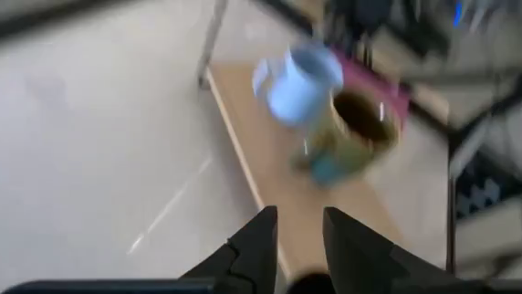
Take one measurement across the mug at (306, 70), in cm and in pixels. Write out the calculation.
Actual span ≈ 12.0 cm
Opposite edges: (269, 108), (328, 49)
Apparent span = √((328 - 269)² + (108 - 49)²) = 83 px
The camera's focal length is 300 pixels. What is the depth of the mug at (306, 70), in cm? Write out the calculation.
Depth = focal length × actual span / apparent span = 300 × 12.0 / 83 = 43.4 cm
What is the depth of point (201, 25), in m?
0.565
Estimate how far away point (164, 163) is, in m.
0.384
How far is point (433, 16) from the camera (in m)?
0.949
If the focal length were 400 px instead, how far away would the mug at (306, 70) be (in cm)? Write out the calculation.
Depth = focal length × actual span / apparent span = 400 × 12.0 / 83 = 57.8 cm
